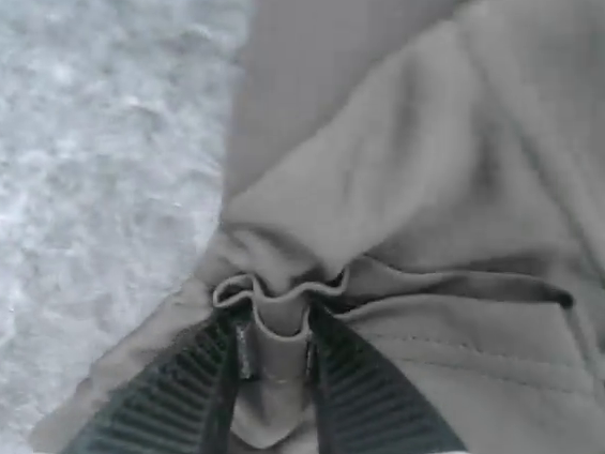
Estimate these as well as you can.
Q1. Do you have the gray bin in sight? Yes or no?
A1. no

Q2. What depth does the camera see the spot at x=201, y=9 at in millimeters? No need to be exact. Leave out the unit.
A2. 96

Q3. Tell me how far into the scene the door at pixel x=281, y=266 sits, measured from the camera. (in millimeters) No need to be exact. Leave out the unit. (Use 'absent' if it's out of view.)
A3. absent

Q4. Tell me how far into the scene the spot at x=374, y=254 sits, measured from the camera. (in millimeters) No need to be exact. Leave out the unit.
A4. 115

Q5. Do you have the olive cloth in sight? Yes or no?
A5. yes

